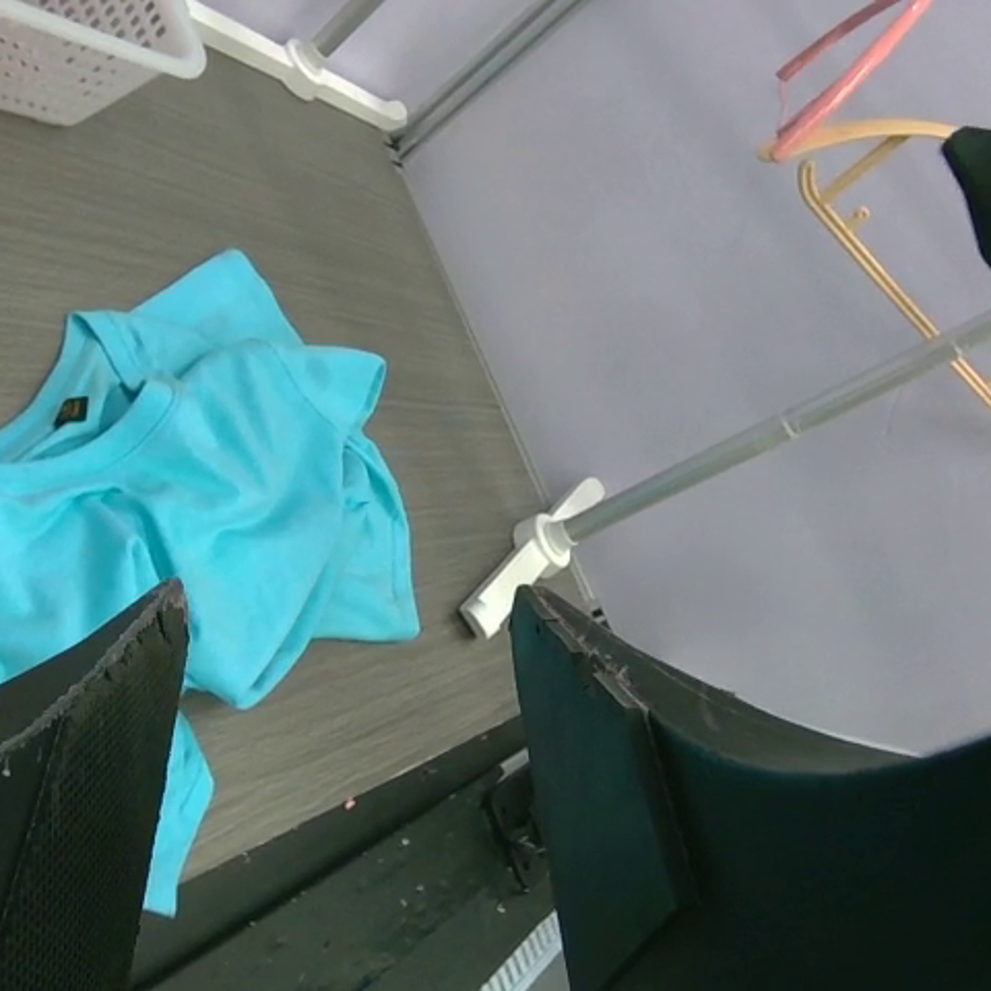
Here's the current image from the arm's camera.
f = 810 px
Question: so is the blue t-shirt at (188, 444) left of the tool tip or what
Reply YES or NO.
Answer: YES.

Question: Estimate how much forward motion is left before the fingertips draw level with the blue t-shirt. Reply in plain English.
Answer: 228 mm or so.

